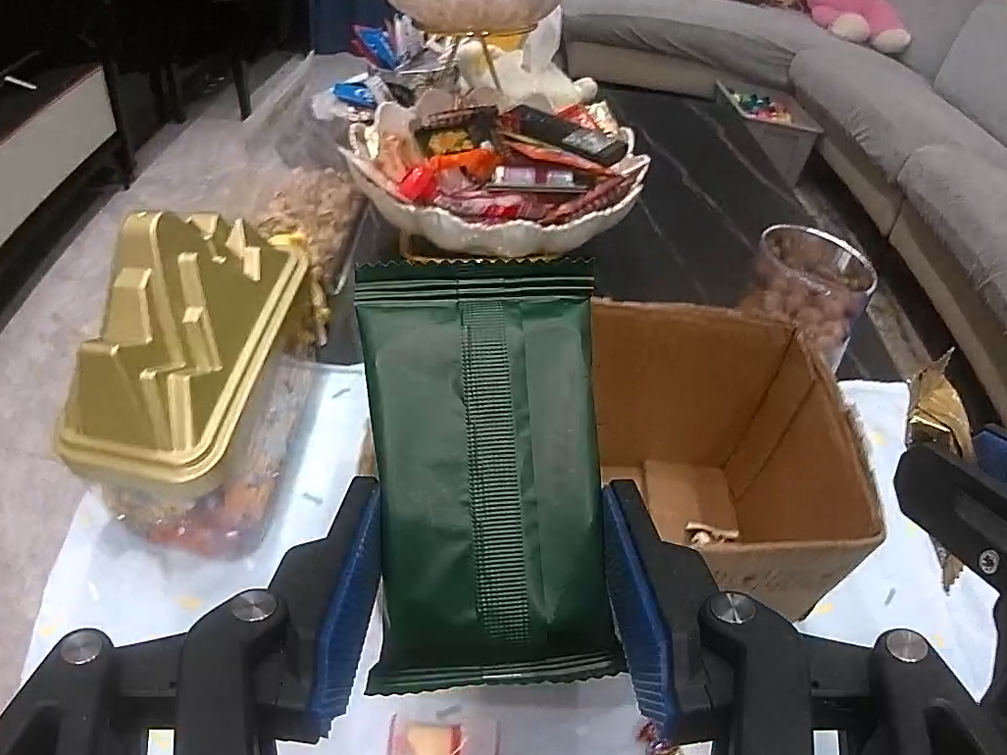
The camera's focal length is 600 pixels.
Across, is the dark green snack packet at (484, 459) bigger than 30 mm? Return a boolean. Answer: true
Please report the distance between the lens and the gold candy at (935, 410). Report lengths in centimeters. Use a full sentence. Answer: Seen from the camera, the gold candy at (935, 410) lies at a depth of 11.1 cm.
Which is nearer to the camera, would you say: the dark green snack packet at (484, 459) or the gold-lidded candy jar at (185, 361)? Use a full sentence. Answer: Of the dark green snack packet at (484, 459) and the gold-lidded candy jar at (185, 361), the camera is closer to the dark green snack packet.
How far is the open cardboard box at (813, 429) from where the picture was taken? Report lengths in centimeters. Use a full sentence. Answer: Looking through the camera, the open cardboard box at (813, 429) is about 29.8 cm away.
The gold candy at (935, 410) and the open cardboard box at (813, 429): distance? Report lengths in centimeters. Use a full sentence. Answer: The distance of the gold candy at (935, 410) from the open cardboard box at (813, 429) is about 20.4 cm.
